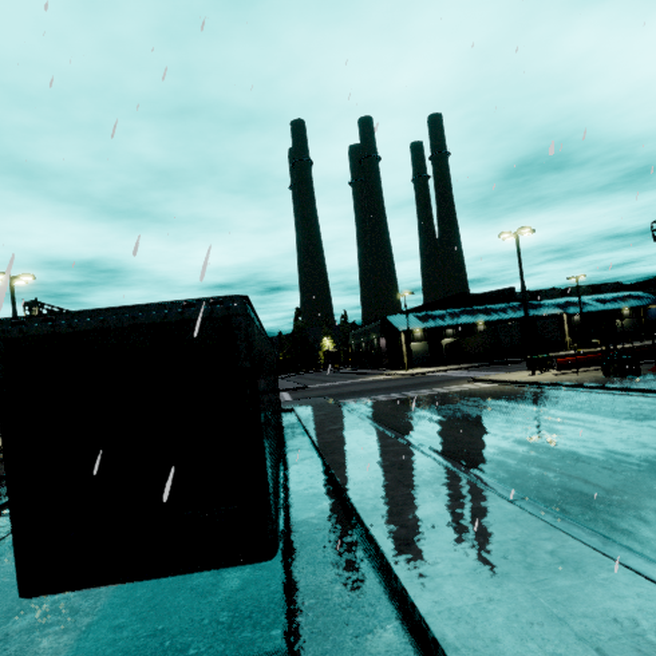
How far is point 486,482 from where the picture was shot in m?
8.24

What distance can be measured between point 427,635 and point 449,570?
1.07 metres

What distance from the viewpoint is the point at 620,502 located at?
7.30 meters

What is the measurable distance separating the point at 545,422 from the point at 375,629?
1210 cm

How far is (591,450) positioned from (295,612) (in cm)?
885

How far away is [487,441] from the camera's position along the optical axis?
12919 mm

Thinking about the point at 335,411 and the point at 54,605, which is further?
the point at 335,411

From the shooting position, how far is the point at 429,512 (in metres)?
7.12

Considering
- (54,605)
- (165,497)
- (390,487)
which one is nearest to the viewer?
(165,497)

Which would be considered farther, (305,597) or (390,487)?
(390,487)

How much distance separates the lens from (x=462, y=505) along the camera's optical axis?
726 centimetres

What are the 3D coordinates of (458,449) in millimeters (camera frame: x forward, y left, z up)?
(12322, -3803, -3602)

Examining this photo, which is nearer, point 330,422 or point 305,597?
point 305,597

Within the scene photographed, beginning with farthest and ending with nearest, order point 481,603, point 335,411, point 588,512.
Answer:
point 335,411
point 588,512
point 481,603

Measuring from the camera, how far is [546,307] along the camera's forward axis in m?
63.7

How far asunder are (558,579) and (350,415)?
1538 centimetres

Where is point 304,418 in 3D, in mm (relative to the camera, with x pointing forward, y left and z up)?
(20826, 1147, -4580)

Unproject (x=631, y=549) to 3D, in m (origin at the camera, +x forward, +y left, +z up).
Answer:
(5.58, -4.03, -2.98)

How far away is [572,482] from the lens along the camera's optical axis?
854cm

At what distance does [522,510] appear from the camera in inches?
266

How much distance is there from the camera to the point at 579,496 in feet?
25.6

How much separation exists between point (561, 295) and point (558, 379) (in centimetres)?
6027

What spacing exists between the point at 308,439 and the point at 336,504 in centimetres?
825
